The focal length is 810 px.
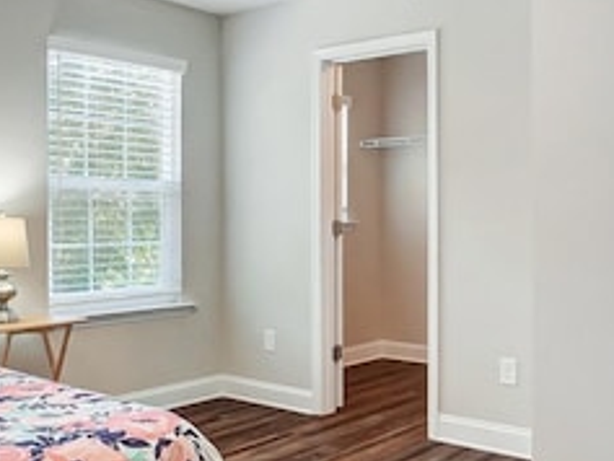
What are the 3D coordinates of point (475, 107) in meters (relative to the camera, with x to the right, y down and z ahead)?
(0.87, -0.63, 4.09)

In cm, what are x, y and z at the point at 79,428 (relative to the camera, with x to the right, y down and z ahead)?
(-66, 58, 240)

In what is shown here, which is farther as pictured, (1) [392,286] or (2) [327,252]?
(1) [392,286]

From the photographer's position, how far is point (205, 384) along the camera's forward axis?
16.9ft

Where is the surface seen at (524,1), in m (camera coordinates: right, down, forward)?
(1.07, -1.12, 3.88)

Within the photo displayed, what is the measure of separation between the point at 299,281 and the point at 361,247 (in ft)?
5.91

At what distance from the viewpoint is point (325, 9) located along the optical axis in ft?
15.4

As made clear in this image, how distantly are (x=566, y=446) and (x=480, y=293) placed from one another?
1.13 m

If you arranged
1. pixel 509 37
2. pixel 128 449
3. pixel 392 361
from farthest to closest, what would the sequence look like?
pixel 392 361 > pixel 509 37 > pixel 128 449

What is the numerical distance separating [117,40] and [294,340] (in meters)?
2.03

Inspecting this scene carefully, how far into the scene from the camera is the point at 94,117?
4646 mm

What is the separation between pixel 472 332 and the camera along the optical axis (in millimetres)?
4126

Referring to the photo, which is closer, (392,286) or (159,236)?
(159,236)

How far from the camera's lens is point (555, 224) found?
3.12 metres

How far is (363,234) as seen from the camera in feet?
21.7

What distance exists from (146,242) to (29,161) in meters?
0.90

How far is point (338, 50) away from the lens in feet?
15.2

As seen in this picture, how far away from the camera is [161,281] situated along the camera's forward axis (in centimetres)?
502

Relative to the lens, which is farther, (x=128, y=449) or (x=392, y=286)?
(x=392, y=286)

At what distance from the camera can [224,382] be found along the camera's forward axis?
5.25 meters

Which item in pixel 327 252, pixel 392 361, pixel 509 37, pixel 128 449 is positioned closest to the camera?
pixel 128 449

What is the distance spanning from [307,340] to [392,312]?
1.98 metres

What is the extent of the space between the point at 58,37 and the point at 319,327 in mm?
2157
